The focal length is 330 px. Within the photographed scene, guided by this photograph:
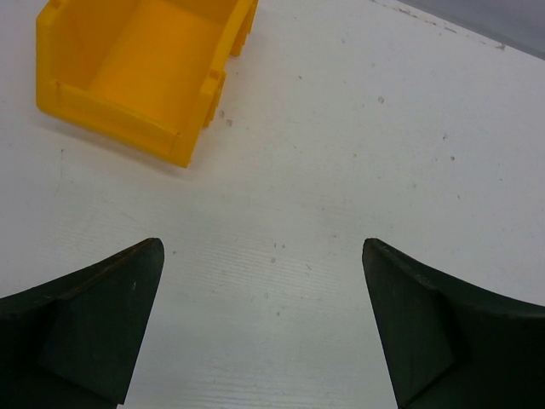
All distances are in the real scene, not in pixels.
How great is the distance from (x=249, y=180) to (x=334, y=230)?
0.094 metres

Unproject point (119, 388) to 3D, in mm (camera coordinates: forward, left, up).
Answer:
(110, 53, -61)

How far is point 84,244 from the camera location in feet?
0.841

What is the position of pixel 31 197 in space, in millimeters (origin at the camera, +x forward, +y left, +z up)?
(255, 191, 8)

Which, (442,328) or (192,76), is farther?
(192,76)

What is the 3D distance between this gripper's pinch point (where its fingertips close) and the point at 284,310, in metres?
0.153

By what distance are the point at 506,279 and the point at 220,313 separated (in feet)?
1.048

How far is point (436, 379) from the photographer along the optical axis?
8.1 cm

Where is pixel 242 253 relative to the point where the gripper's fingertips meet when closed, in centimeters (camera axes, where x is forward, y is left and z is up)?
(14.1, 2.3, -1.6)

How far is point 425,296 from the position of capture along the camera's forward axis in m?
0.086

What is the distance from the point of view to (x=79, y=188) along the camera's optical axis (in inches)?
10.46

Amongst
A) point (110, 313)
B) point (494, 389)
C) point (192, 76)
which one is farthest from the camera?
point (192, 76)

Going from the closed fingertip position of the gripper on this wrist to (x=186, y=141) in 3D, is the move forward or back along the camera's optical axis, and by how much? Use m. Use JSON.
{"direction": "forward", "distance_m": 0.108}

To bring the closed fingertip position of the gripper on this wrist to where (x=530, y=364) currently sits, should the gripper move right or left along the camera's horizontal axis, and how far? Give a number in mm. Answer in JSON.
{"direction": "right", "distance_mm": 50}

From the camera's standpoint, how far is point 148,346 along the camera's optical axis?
0.251m

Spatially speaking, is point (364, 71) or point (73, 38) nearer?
point (73, 38)

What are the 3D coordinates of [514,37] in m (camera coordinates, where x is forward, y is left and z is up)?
(0.486, -0.351, 0.252)

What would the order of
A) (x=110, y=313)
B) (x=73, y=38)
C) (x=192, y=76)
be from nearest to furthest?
1. (x=110, y=313)
2. (x=73, y=38)
3. (x=192, y=76)

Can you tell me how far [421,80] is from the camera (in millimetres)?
404

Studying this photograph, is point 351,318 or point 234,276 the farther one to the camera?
point 351,318

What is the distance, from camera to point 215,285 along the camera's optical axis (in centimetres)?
27.6

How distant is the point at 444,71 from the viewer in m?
0.419

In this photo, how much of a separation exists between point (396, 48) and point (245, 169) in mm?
258

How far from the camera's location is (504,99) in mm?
438

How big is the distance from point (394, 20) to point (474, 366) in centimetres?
45.9

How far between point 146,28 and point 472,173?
387 millimetres

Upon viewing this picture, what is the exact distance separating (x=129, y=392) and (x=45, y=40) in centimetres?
25.3
